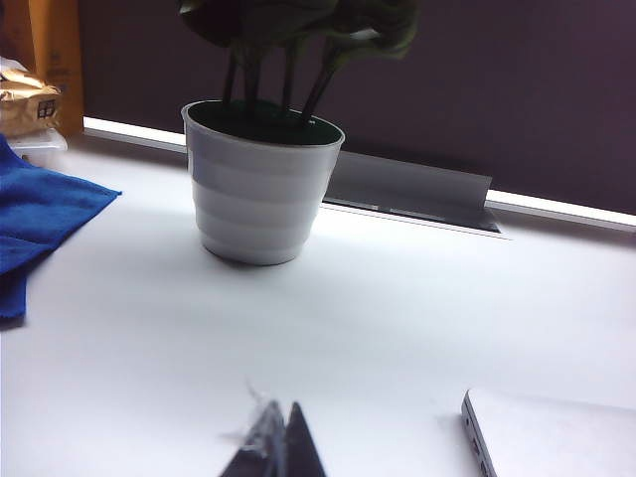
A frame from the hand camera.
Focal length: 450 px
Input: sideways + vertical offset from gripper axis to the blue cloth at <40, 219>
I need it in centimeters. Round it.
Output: 28 cm to the left, 12 cm down.
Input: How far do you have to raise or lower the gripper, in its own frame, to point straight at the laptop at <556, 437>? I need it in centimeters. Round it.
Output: 18 cm down.
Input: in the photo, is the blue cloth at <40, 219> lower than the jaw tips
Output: No.
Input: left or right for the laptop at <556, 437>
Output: Right.
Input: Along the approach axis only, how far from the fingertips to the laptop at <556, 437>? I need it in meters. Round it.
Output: ~0.13 m.
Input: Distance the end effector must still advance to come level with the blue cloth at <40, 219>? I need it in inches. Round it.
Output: ~13 in.
